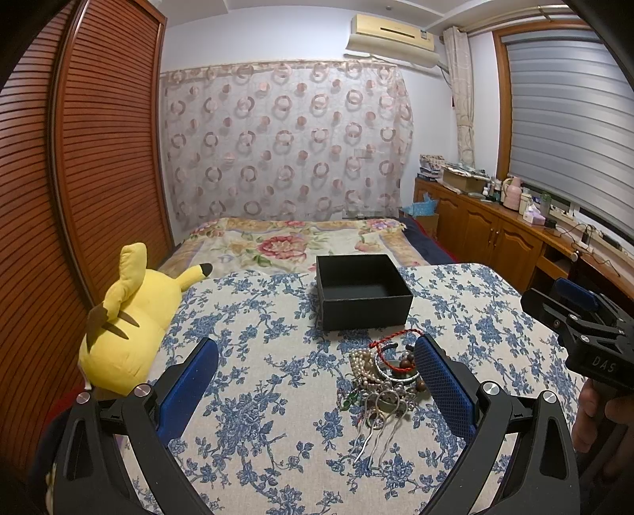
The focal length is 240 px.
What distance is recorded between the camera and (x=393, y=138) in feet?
6.46

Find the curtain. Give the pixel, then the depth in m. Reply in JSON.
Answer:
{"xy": [285, 143], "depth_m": 1.923}

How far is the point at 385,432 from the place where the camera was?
0.679 feet

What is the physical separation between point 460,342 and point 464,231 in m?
1.64

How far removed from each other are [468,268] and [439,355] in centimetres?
51.7

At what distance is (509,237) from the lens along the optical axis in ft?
3.86

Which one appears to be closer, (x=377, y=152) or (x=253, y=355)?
(x=253, y=355)

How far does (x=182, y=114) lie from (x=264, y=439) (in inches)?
94.01

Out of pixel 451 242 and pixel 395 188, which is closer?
pixel 451 242

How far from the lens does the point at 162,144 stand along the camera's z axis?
5.554 feet

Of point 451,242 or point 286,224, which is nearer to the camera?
point 286,224

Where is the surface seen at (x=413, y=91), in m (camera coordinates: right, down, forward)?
(0.947, -1.737, 1.772)

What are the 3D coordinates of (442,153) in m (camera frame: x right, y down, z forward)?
(1.316, -1.214, 2.106)

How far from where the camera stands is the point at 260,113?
1753 mm

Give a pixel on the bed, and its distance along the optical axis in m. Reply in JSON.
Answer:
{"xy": [293, 242], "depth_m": 1.319}

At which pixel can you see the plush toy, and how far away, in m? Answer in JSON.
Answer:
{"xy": [127, 325], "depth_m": 0.443}

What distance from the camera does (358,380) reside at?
0.26 meters

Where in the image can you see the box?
(363, 295)

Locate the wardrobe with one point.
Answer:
(79, 159)

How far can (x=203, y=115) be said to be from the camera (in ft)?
5.44

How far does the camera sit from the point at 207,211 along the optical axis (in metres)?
2.09

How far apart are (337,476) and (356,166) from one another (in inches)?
89.64

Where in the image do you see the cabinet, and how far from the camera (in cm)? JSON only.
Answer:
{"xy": [499, 236], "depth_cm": 126.0}
